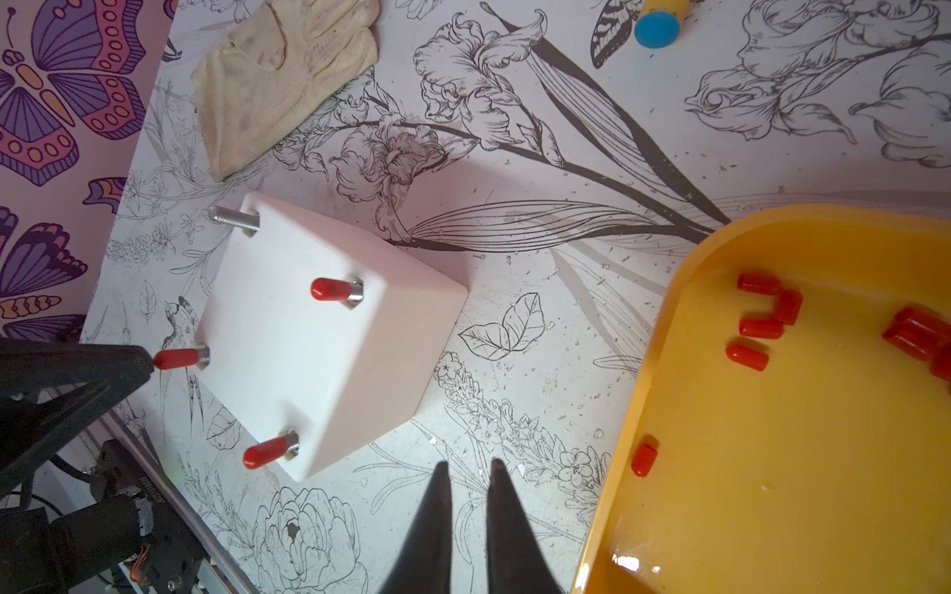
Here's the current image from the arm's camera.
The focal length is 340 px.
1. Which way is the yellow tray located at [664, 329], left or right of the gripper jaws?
right
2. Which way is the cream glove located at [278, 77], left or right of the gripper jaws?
left
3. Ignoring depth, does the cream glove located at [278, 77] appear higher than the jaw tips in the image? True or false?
True
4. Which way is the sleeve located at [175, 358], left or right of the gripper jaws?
left
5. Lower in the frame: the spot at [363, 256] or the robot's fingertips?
The robot's fingertips
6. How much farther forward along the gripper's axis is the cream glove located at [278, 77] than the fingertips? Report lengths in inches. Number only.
12.7
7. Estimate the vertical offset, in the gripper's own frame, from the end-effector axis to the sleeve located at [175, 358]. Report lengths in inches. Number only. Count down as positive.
0.9
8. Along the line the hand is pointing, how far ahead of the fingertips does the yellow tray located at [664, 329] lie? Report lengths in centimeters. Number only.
6.4
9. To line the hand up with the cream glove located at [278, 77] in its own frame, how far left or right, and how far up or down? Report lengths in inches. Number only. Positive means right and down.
-7.5, -4.6
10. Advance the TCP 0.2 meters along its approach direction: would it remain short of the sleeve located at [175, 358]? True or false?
False
